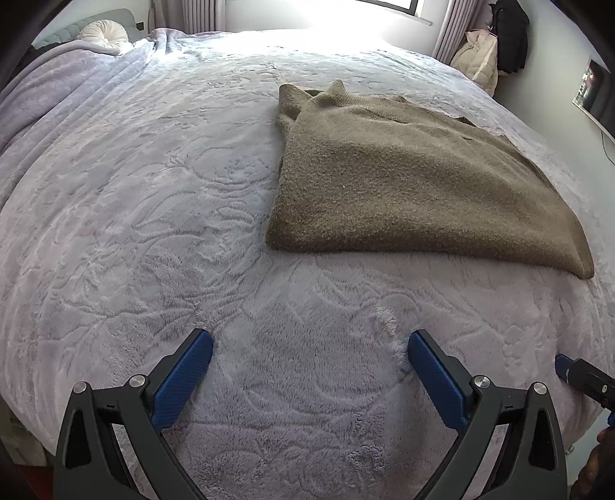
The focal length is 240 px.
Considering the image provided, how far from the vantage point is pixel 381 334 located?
0.342ft

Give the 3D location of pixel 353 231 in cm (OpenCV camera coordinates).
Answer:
(2.4, -1.6, 12.7)

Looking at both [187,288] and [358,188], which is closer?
[187,288]

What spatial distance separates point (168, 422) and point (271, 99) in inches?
12.77

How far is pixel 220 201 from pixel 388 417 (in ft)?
0.518

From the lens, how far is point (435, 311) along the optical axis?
11.1 cm

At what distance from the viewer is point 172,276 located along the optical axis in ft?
0.373

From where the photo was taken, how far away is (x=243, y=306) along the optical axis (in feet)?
0.362

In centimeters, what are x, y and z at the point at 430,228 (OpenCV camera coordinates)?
(7.3, -2.0, 13.0)

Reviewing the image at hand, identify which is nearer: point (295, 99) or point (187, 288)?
point (187, 288)

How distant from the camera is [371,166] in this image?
0.153 metres

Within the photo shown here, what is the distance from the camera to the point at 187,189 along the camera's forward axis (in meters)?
0.153

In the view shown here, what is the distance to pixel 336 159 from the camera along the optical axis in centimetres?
15.4

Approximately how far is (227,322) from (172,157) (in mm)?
167

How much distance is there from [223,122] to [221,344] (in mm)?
226

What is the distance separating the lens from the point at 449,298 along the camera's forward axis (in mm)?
114

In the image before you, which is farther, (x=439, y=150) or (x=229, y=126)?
(x=229, y=126)

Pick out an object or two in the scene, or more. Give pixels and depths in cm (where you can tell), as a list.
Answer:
- pale lilac plush blanket (153, 192): 14.9 cm
- round white cushion (103, 32)
- olive-brown knitted sweater (404, 180): 15.0 cm
